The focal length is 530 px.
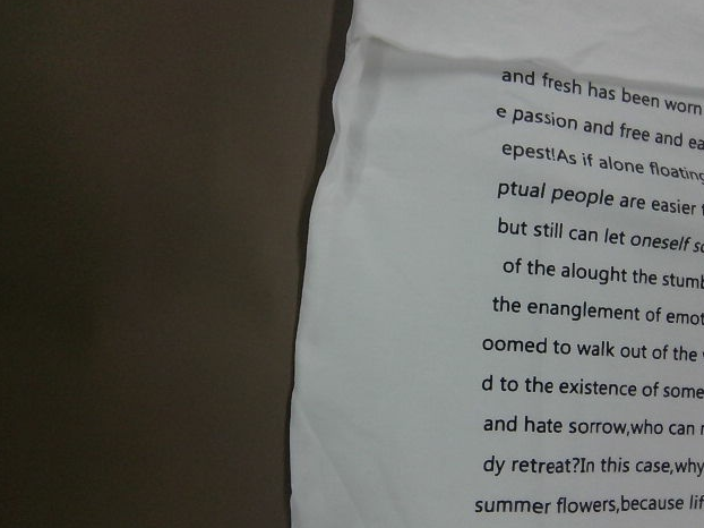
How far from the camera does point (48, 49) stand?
261 millimetres

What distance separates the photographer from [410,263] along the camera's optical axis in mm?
291

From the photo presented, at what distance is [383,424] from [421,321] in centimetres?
6.0

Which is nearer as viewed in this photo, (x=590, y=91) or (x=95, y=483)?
(x=95, y=483)

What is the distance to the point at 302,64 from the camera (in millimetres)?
285

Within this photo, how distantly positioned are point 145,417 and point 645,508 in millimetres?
288

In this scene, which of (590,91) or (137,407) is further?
(590,91)

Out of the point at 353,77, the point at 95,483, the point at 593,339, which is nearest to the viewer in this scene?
the point at 95,483

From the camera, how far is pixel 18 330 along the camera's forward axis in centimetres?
25.2

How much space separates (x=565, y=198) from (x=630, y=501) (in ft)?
0.597

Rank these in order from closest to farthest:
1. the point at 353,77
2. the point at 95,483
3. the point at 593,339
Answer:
the point at 95,483 → the point at 353,77 → the point at 593,339

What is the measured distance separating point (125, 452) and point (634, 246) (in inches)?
12.06

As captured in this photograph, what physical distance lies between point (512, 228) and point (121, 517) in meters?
0.255

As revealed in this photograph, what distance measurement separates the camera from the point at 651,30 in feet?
1.067

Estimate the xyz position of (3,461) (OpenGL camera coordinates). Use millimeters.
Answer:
(-164, -93, -247)

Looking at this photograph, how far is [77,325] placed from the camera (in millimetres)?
257

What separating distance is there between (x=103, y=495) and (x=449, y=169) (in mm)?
246

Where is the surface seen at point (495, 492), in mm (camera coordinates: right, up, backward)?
(80, -128, -293)

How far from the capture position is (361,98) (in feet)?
0.946

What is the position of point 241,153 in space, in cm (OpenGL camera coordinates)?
(-5.8, 5.8, -27.7)

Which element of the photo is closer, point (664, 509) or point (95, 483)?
point (95, 483)

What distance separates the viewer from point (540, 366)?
302 millimetres

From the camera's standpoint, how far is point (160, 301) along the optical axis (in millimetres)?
265
